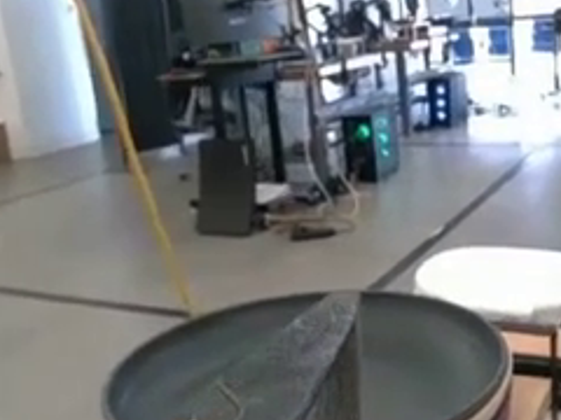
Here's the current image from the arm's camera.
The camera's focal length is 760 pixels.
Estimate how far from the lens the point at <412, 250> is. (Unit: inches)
144.7

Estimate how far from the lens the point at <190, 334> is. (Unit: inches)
16.9

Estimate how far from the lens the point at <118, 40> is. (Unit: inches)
213.3

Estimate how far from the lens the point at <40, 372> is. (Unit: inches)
115.7

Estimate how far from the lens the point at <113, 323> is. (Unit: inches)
129.3

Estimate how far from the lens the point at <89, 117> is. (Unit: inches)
262.1

